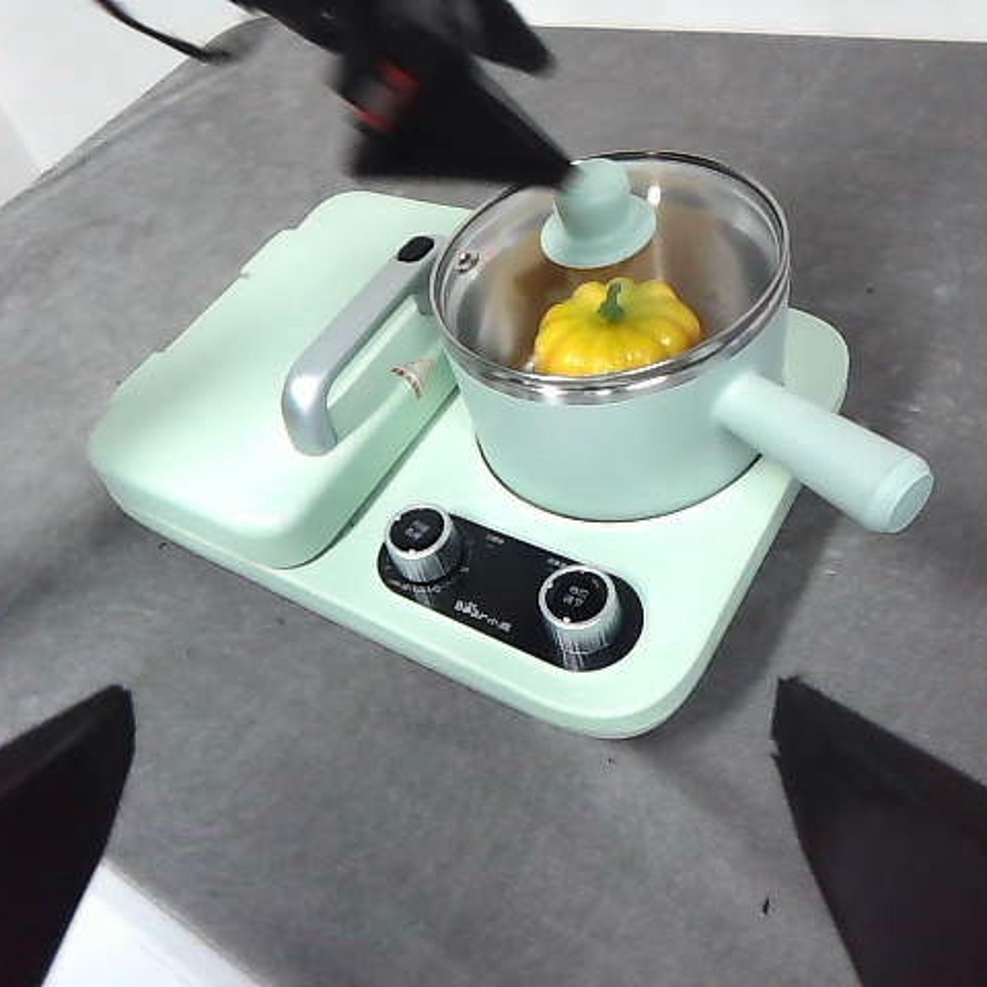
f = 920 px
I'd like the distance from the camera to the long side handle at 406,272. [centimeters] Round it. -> 47 cm.
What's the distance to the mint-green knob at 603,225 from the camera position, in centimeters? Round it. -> 38 cm.
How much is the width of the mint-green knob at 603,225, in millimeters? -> 42 mm.
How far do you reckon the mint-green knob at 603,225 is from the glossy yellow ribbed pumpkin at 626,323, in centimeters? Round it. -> 7 cm.
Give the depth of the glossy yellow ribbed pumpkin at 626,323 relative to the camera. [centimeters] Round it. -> 44 cm.
